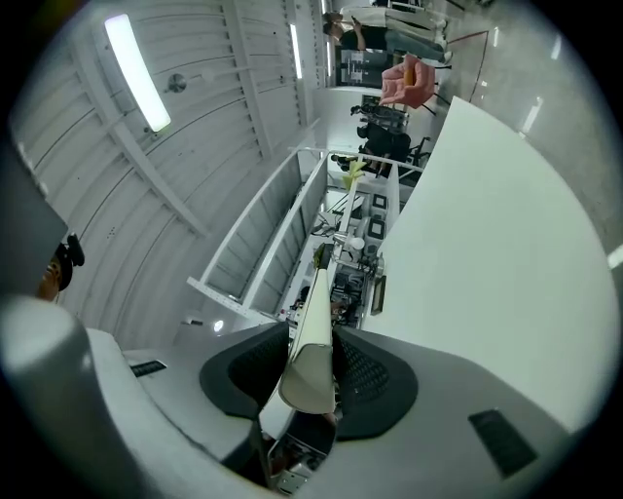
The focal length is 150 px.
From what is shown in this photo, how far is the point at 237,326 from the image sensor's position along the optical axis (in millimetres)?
4717

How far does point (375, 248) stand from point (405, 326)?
36.41 inches

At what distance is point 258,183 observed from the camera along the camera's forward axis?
2.588 metres

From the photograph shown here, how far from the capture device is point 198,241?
5.604 ft

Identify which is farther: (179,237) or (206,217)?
(206,217)

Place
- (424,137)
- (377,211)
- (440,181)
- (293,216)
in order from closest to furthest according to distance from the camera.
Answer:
(440,181), (293,216), (377,211), (424,137)

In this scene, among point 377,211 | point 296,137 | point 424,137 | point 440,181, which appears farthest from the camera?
point 296,137

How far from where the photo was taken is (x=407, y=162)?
180.9 centimetres

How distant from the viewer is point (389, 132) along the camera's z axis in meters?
1.625

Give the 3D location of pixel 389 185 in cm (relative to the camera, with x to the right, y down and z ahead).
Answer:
(85.6, -69.7, 143.2)

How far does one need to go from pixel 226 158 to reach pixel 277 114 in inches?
65.15

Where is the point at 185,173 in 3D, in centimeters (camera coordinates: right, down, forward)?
(-147.1, -87.3, 128.2)

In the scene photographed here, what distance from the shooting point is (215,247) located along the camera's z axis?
6.637ft

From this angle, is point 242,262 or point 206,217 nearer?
point 242,262

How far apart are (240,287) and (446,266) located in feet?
5.076

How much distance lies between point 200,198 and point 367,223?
2.015 meters

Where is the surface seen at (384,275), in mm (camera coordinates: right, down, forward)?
(298, 107, 558)

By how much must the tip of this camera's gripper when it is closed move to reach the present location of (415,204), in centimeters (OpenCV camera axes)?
(34.4, -20.0, 30.5)

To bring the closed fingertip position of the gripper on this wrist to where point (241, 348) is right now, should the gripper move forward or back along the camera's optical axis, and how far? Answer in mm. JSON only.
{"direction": "back", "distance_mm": 48}

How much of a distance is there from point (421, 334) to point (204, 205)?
2.330 metres

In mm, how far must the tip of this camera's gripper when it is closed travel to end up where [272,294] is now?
1155

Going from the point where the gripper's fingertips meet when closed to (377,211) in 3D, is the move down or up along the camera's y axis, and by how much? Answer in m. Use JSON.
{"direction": "up", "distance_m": 0.410}

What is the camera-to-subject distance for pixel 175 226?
4.461ft

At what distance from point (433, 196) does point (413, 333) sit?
333mm

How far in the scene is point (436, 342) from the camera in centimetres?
17.7

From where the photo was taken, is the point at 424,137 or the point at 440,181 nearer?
the point at 440,181

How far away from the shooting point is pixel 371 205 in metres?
1.312
